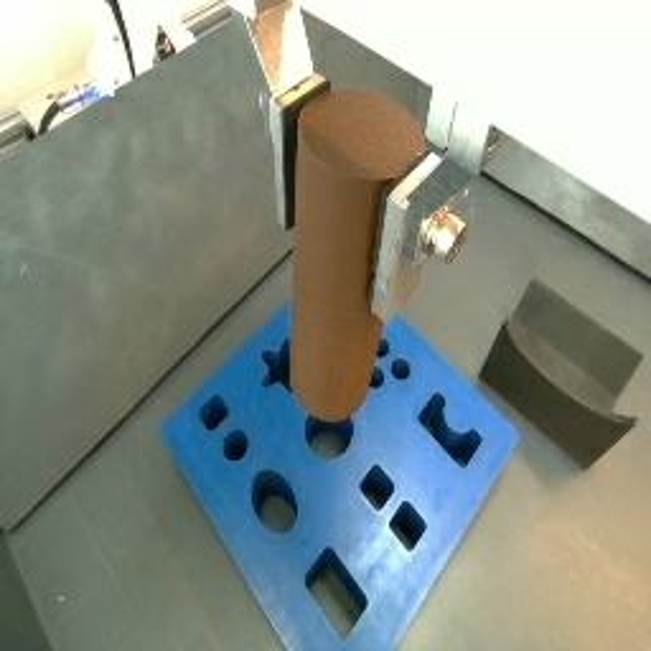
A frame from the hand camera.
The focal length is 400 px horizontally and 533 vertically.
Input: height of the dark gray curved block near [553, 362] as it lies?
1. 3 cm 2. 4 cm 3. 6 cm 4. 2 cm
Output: 3
